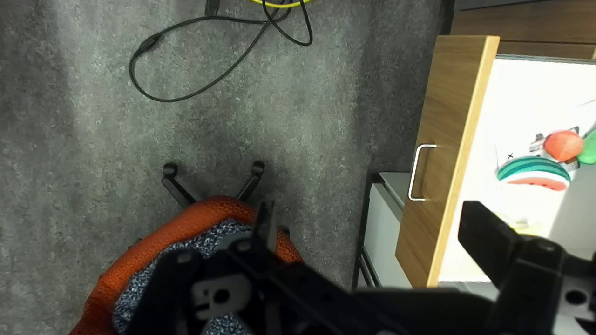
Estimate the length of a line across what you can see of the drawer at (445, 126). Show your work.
Actual span ≈ 44.9 cm
Edges: (407, 277), (469, 36)
Span in pixels = sqrt((469 - 407)^2 + (277 - 36)^2) = 249 px
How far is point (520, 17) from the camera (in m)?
0.81
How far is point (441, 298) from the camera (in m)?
0.09
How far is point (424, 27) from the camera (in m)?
1.24
